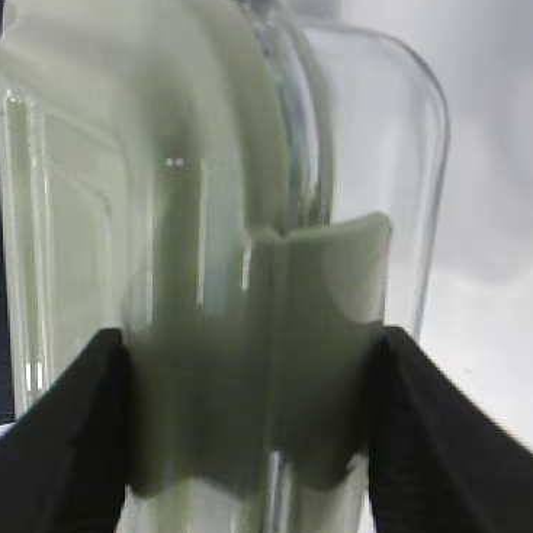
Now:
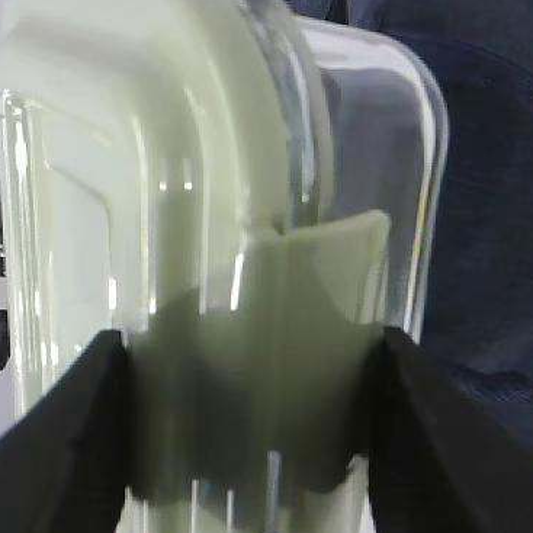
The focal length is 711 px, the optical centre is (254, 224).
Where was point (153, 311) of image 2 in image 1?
moved
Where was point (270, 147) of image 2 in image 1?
moved
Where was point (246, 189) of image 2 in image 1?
moved
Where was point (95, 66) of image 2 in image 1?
moved
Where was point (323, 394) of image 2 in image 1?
moved
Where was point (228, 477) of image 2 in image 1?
moved
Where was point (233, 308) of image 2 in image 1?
moved
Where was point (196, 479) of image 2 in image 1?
moved
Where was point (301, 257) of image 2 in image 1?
moved
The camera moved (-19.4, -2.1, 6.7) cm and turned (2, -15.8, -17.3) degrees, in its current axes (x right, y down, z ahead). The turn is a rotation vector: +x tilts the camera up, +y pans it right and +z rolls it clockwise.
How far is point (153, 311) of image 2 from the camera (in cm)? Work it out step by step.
Match in image 1: it moved, so can't triangulate
Depth ≈ 9.4 cm
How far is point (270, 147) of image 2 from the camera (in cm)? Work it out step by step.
Match in image 1: it moved, so can't triangulate
Depth ≈ 8.3 cm
